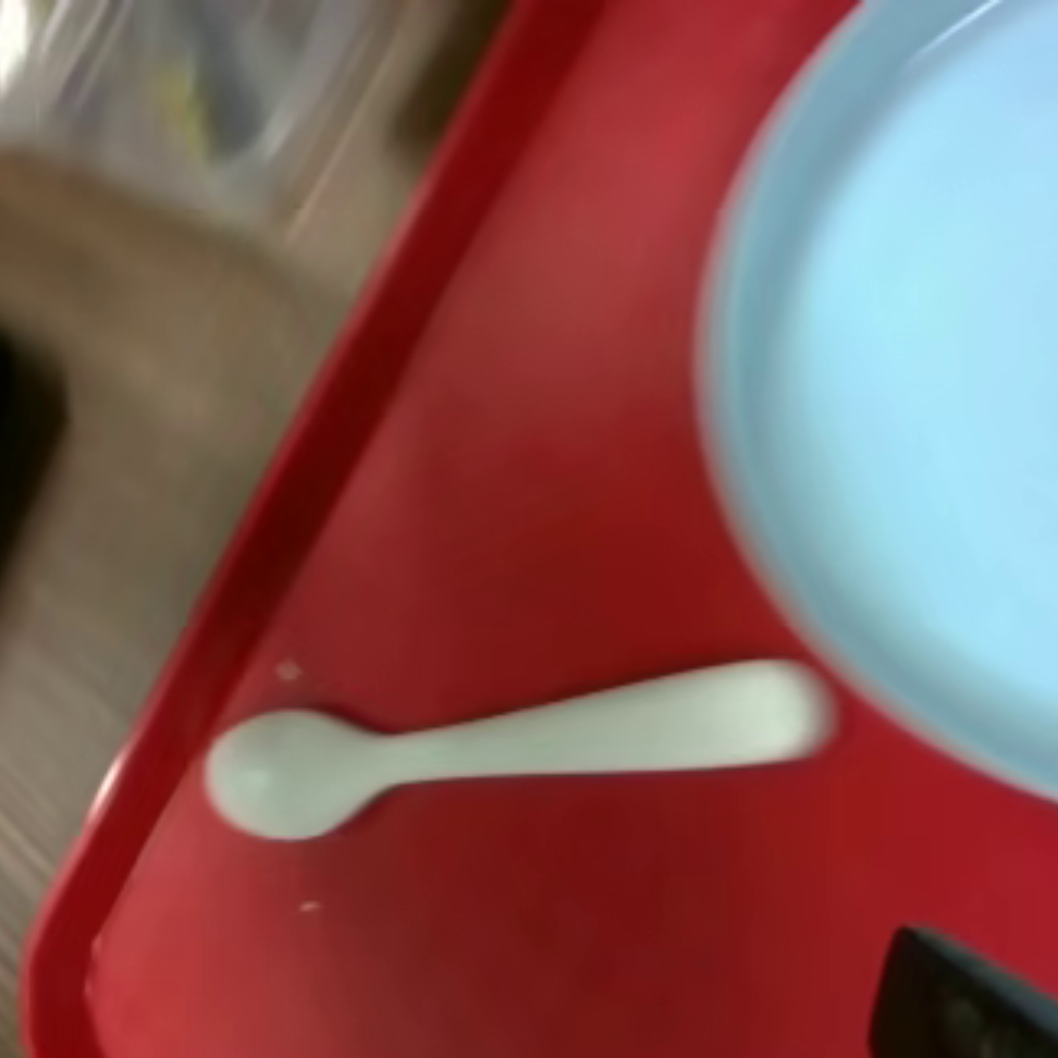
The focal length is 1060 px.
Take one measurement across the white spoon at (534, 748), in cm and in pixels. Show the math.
Actual size ≈ 15.9 cm
Edge pixels: (207, 784), (827, 717)
Size in pixels = √((827 − 207)² + (784 − 717)²) = 624 px
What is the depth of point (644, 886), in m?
0.245
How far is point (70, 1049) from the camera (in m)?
0.308
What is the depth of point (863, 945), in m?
0.225
